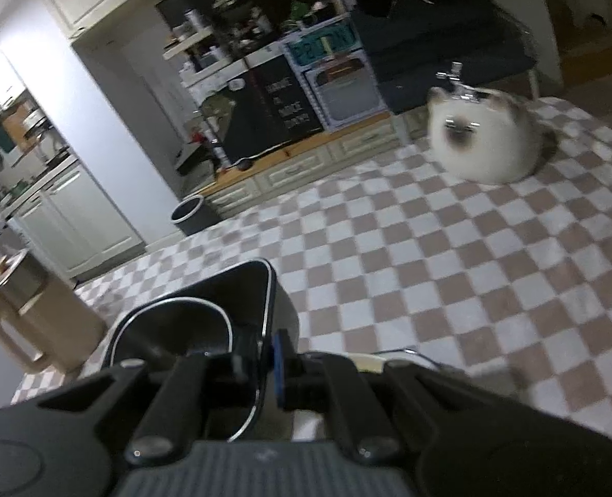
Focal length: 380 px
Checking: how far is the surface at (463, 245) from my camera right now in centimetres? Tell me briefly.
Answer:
Looking through the camera, the surface at (463, 245) is about 44 cm away.
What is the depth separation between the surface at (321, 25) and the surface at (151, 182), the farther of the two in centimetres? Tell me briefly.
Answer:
In this image, the surface at (151, 182) is behind the surface at (321, 25) by roughly 50 cm.
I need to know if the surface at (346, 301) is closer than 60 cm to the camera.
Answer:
yep
